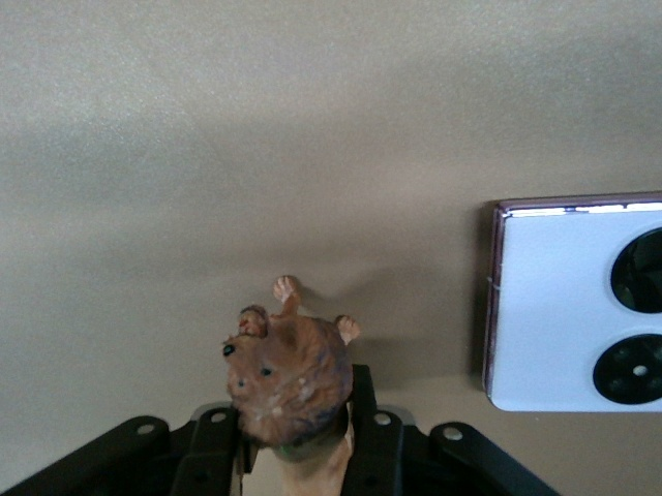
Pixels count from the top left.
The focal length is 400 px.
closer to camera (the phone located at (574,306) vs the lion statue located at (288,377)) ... lion statue
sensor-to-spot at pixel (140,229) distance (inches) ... 6
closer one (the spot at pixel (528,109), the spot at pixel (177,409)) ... spot at pixel (528,109)
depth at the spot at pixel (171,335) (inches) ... 7
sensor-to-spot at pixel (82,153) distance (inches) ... 6
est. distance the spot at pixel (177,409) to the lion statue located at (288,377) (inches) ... 4
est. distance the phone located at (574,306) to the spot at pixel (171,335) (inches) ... 6
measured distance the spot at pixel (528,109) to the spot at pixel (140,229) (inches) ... 6
